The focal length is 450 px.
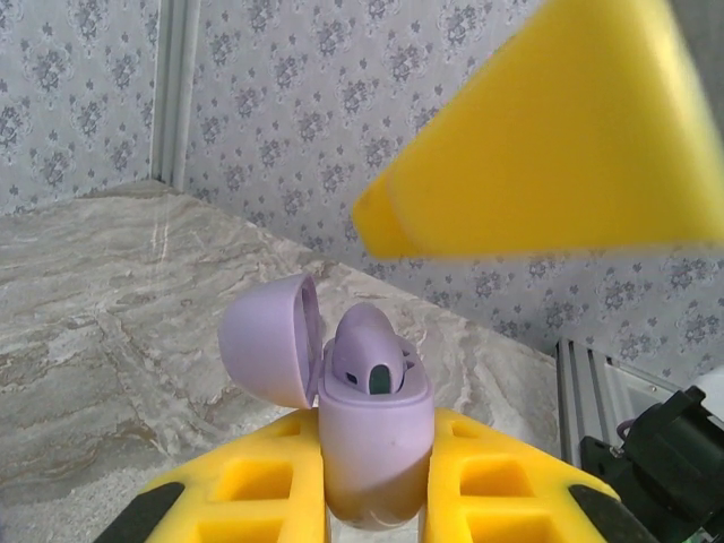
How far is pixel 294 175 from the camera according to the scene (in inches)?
28.96

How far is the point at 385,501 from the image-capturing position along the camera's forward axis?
0.071 metres

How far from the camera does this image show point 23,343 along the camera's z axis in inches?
15.33

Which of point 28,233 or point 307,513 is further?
point 28,233

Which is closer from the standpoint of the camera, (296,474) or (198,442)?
(296,474)

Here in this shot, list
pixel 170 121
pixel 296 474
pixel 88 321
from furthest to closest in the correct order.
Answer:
pixel 170 121, pixel 88 321, pixel 296 474

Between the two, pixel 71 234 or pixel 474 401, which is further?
pixel 71 234

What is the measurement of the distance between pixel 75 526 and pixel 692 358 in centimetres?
74.3

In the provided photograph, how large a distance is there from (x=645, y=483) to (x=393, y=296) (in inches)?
14.47

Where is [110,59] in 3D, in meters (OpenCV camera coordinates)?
(-0.364, -0.301, 0.621)

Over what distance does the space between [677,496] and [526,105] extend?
395 mm

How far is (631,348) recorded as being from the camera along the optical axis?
2.151 ft

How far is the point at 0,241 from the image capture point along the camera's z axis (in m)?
0.499

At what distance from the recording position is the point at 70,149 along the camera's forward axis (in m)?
0.620

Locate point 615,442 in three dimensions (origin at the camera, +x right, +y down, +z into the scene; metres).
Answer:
(0.287, 0.197, 0.508)

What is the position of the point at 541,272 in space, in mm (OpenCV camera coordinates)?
(258, 0, 659)

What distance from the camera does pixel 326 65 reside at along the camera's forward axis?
65.2 centimetres

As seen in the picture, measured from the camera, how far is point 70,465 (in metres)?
0.313

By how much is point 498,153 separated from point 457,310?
0.689m

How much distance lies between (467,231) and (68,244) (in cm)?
59.6

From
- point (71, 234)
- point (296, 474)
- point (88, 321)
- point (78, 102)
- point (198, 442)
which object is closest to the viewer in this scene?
point (296, 474)

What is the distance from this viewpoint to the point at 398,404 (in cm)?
6.9

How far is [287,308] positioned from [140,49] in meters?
0.760
